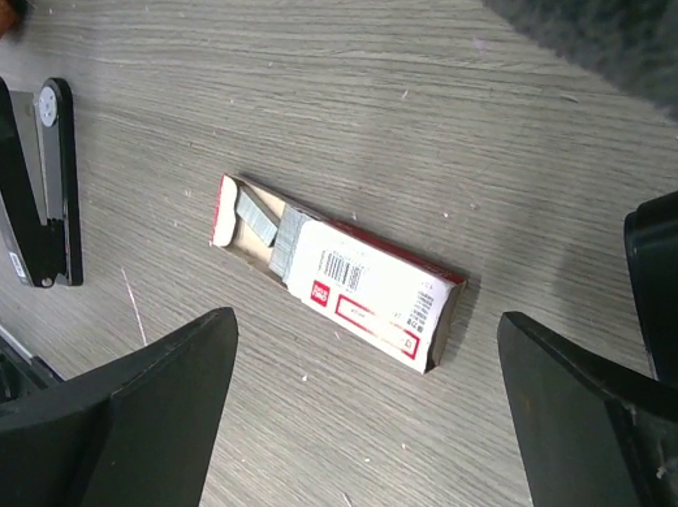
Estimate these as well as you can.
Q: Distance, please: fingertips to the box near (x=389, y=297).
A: 5.6 centimetres
